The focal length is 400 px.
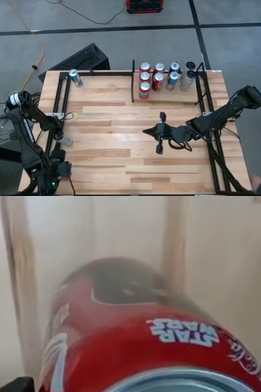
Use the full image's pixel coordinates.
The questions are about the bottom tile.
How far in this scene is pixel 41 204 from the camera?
198mm

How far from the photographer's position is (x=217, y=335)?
0.100 m

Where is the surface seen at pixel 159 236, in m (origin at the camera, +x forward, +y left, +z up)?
(0.216, -0.015, 0.030)

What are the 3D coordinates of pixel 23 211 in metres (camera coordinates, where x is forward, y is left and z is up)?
(0.197, 0.052, 0.040)

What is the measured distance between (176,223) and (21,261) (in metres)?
0.084

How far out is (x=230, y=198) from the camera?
218mm

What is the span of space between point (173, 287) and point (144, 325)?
0.404 ft

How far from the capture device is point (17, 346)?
0.713 ft

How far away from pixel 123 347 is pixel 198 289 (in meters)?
0.144

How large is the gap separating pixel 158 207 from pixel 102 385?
5.57 inches

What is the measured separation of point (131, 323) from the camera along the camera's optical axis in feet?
0.331

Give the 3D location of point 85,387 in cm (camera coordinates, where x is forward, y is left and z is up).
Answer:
(8.9, 1.0, -2.1)

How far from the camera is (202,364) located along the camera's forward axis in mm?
89

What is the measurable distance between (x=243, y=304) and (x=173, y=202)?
0.247 ft

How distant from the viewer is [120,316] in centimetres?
10.8

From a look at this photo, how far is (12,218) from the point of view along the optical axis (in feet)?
0.646

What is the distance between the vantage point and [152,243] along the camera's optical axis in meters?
0.216

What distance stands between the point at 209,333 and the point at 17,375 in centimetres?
15.5
